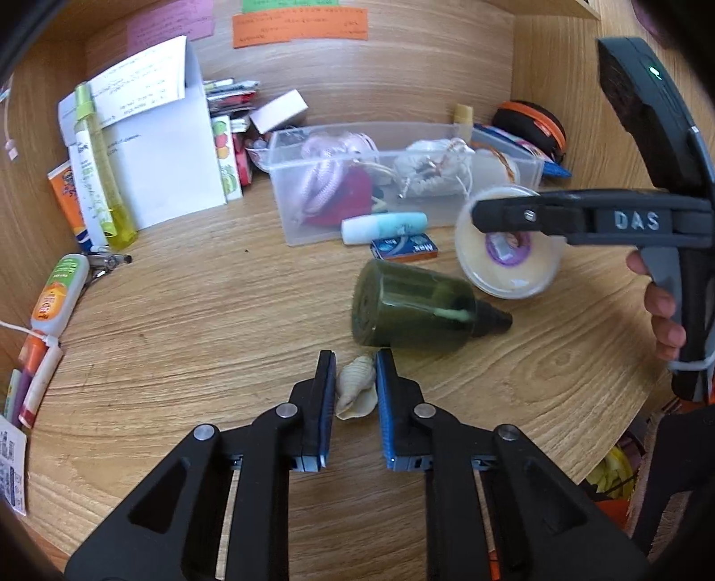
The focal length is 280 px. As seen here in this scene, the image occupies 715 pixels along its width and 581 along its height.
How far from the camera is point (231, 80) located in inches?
10.14

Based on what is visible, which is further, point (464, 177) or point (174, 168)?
point (174, 168)

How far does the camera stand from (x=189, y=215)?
288 millimetres

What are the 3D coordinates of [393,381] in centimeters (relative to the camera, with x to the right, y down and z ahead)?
(1.3, 3.3, 9.4)

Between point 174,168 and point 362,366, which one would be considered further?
point 174,168

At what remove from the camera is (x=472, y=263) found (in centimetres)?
16.0

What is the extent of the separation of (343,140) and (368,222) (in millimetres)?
127

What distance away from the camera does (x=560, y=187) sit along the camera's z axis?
1.228 feet

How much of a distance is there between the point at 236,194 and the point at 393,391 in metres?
0.314

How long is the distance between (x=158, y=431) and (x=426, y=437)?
135mm

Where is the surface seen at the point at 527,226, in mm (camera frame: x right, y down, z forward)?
(84, -31, 114)

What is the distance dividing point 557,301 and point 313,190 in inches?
8.09

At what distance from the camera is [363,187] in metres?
0.199

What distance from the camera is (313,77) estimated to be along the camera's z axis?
0.328 m

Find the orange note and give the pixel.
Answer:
[299, 24]

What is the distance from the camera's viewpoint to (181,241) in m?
0.242

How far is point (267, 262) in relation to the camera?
21.0cm

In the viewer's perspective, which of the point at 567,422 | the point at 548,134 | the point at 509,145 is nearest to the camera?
the point at 567,422
